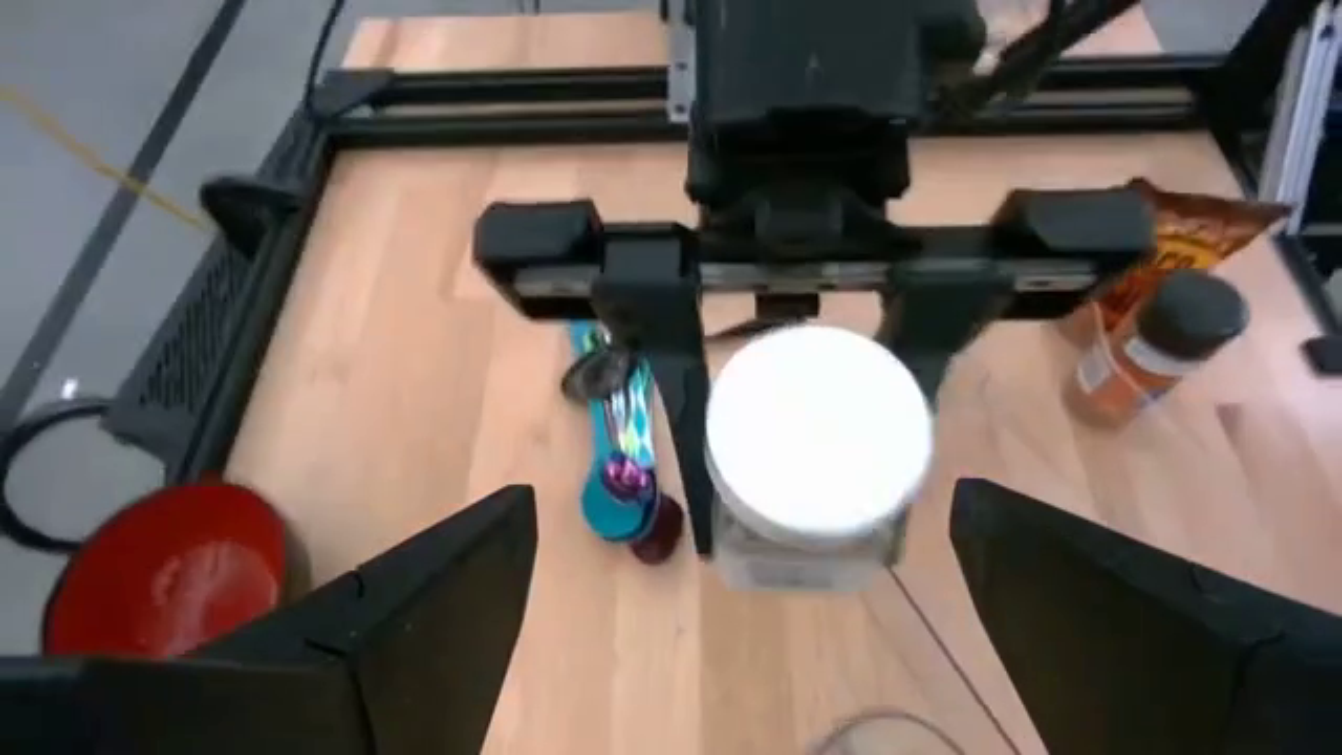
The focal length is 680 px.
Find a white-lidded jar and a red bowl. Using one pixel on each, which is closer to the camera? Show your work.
White-lidded jar: pixel (818, 443), depth ≈ 13.7 cm
Red bowl: pixel (175, 575), depth ≈ 35.2 cm
Comparison: 13.7 < 35.2
Closer: white-lidded jar
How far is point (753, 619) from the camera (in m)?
0.37
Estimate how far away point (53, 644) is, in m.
0.31
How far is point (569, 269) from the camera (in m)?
0.19
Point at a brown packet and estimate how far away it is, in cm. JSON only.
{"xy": [1208, 227], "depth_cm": 36.5}
